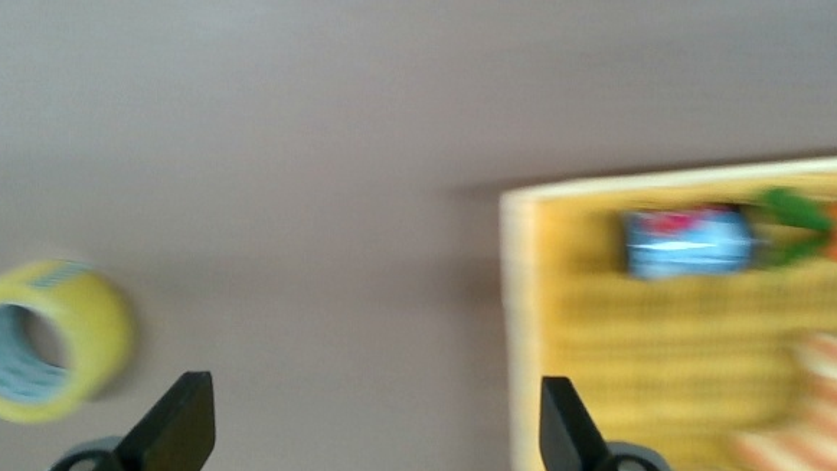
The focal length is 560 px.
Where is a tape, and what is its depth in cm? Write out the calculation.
Pixel: (5, 378)
Endpoints: (44, 262), (44, 421)
Span in the image = 421 − 262 = 159 px
True span ≈ 11.6 cm
Distance from the camera = focal length × true span ÷ span in the image = 560 × 11.6 ÷ 159 = 40.9 cm
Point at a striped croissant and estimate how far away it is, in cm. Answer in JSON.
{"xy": [827, 442], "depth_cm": 39.1}
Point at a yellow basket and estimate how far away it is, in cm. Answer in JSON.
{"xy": [680, 363], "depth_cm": 41.9}
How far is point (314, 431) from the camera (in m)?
0.449
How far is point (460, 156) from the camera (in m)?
0.401
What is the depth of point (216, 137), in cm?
41.0
